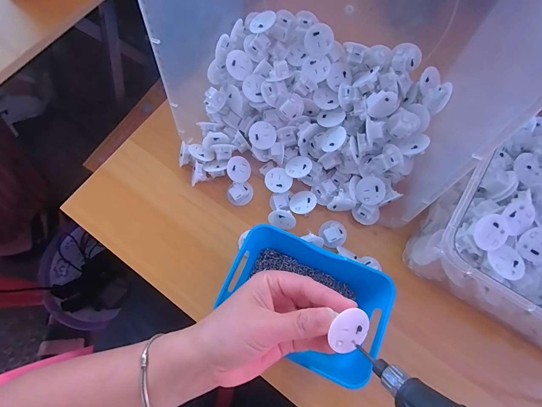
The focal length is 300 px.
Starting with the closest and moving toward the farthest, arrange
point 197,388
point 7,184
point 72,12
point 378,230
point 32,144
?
point 197,388
point 378,230
point 72,12
point 7,184
point 32,144

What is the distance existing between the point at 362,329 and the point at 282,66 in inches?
11.26

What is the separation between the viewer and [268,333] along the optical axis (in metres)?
0.209

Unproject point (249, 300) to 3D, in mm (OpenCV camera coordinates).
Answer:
(-16, 75, 231)

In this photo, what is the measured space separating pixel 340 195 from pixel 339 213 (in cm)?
3.7

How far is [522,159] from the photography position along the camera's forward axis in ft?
1.094

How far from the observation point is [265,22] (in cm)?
35.4

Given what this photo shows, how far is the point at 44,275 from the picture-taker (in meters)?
0.767

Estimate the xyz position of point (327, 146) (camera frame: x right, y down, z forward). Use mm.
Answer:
(66, -66, 347)

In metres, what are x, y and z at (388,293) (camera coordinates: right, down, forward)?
(0.112, 0.086, 0.282)

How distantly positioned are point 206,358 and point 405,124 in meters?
0.299

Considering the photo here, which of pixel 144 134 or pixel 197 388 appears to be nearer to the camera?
pixel 197 388

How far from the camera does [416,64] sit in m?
0.340

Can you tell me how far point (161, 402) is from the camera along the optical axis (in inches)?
8.91

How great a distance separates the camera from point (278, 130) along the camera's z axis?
364 millimetres

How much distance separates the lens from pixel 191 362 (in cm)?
21.6

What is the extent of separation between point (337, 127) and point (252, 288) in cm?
21.6

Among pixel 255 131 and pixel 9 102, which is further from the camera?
pixel 9 102

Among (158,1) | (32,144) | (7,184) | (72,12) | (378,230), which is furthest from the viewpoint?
(32,144)

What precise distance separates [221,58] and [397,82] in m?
0.210

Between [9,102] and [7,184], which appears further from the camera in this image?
[9,102]

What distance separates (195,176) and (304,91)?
166 mm

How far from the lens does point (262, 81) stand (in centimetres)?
35.7
